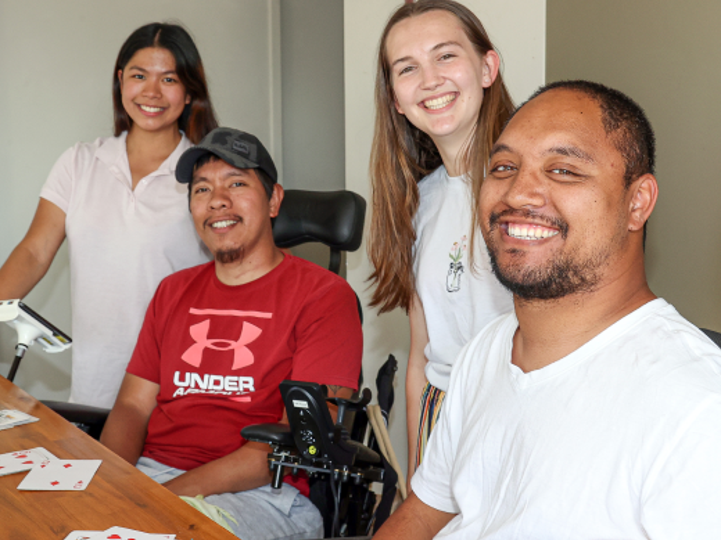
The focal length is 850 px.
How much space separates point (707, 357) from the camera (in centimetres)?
105

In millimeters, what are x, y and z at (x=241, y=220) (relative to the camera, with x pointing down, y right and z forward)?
(-133, -321, 2312)

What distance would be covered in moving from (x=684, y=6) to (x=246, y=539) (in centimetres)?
152

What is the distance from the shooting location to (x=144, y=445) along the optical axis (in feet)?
7.54

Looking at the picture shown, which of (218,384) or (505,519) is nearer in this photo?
(505,519)

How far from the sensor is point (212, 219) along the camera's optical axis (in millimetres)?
2323

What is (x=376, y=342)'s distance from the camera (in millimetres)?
3584

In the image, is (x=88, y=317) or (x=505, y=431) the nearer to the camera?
(x=505, y=431)

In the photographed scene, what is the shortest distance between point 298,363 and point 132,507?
0.80 meters

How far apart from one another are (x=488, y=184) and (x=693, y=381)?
1.44 ft

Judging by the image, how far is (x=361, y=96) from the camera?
11.8ft

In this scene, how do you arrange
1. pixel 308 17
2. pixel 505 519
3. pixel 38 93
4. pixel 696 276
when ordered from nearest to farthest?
pixel 505 519 < pixel 696 276 < pixel 38 93 < pixel 308 17

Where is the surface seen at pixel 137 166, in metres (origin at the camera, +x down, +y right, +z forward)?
(-0.33, -0.71, 2.71)

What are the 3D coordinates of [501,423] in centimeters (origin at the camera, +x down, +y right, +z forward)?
(22, 20, 123)

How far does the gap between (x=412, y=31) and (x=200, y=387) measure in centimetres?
103

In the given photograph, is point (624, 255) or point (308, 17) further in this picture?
point (308, 17)

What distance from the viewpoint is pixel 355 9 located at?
363cm

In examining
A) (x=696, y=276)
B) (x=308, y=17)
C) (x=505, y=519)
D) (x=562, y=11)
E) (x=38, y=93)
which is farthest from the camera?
(x=308, y=17)

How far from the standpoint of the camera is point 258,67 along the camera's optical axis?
475cm

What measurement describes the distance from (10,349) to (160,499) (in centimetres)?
314

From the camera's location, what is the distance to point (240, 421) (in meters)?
2.14

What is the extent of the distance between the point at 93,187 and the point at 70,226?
146 millimetres

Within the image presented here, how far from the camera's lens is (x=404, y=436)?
3478 millimetres
